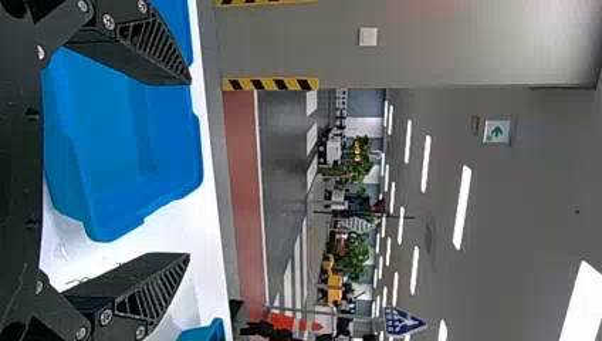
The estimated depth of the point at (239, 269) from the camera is 3.207 metres.
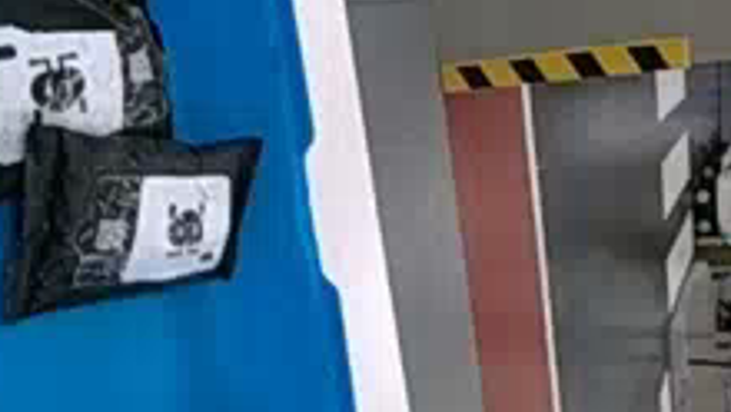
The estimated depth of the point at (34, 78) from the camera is 0.305 metres.
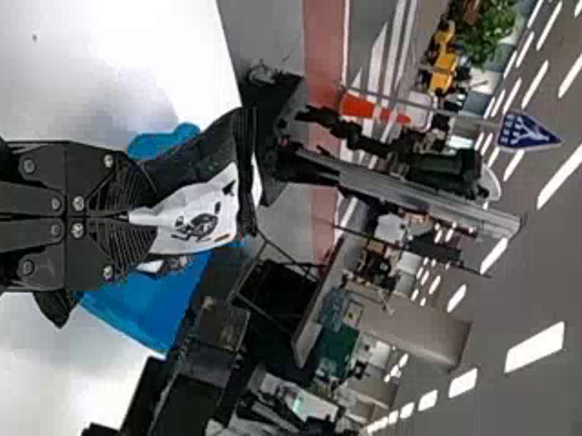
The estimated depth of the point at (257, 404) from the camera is 3.255 metres.
